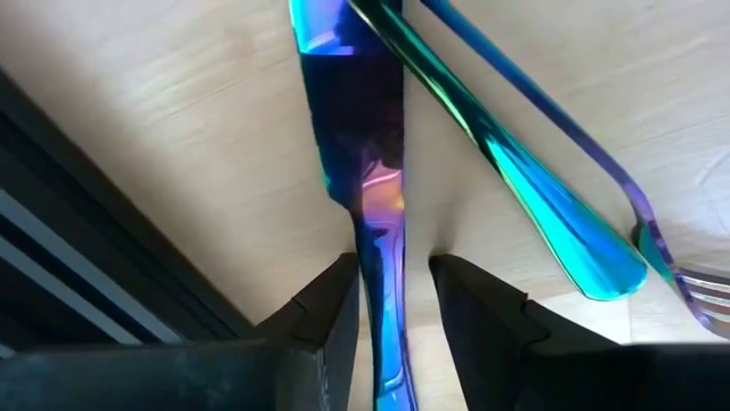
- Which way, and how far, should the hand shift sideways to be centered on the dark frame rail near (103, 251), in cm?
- Left 7.9 centimetres
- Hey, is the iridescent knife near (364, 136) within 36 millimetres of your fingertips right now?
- No
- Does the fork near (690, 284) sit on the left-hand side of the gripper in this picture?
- No
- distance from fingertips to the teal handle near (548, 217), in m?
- About 0.043 metres
